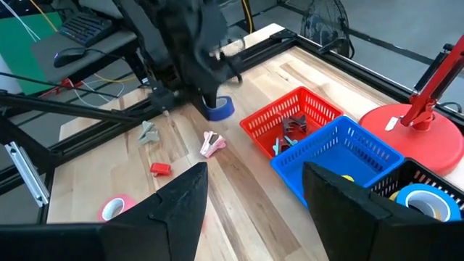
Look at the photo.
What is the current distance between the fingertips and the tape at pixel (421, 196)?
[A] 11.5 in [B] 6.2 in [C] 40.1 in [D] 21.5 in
A
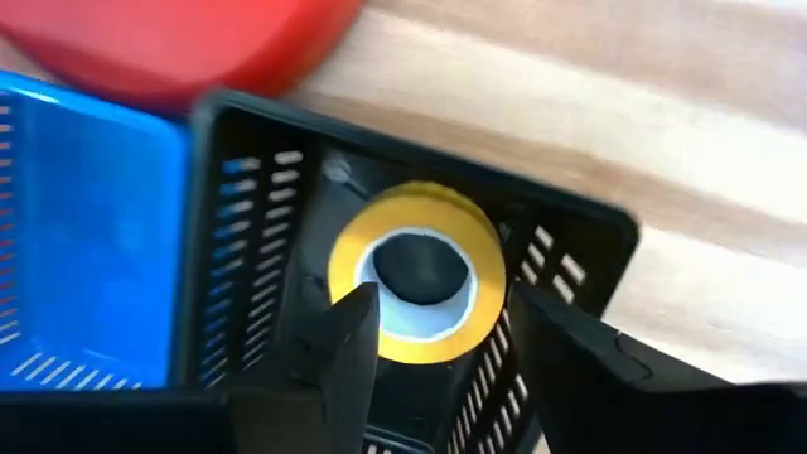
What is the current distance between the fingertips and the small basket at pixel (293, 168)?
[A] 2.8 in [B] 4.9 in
A
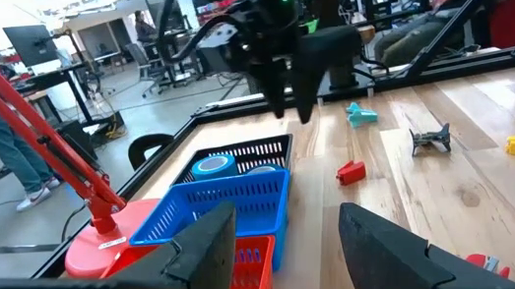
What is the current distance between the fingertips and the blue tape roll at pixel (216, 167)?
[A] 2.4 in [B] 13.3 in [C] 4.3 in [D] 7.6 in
B
